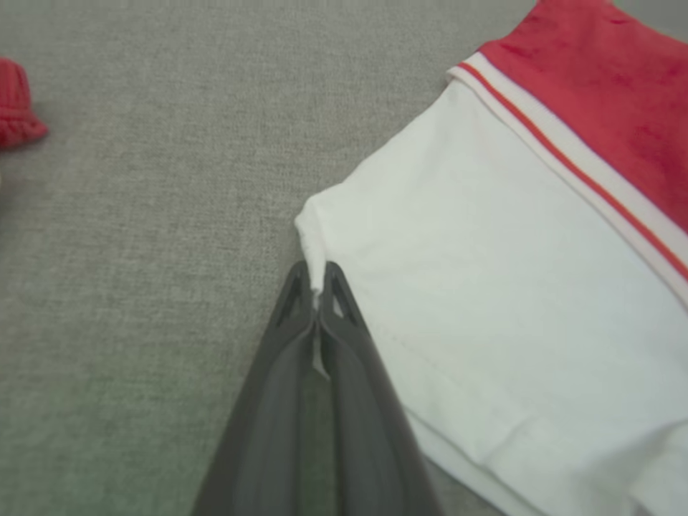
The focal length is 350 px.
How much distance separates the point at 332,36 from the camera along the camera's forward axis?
0.163 metres

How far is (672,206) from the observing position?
0.114 metres

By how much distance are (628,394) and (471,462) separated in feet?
0.156

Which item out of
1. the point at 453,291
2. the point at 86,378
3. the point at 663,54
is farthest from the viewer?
the point at 663,54

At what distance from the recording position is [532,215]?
118 mm

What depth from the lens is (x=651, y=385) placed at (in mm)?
96

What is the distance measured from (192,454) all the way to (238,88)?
12.5cm

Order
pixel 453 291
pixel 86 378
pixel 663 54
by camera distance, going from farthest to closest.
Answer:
pixel 663 54, pixel 453 291, pixel 86 378

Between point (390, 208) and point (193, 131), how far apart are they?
0.246 ft

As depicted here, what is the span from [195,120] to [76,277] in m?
0.067

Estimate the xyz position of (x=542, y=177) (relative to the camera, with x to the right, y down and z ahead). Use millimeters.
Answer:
(68, -28, 123)

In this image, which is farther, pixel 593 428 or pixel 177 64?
pixel 177 64

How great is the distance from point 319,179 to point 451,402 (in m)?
0.076

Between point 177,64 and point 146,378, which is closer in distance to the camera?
point 146,378

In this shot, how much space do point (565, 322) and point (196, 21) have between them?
0.635 feet

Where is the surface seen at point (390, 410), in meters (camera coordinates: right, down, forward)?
(0.008, 0.026, 0.062)

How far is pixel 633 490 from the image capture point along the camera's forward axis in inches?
3.21

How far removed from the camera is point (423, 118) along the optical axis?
0.133 m

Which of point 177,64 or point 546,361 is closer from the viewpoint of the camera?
point 546,361

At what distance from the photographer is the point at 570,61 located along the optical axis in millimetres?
134

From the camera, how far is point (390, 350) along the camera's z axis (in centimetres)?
9.2

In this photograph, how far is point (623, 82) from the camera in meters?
0.130

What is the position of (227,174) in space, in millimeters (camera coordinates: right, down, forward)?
(-38, -28, 113)
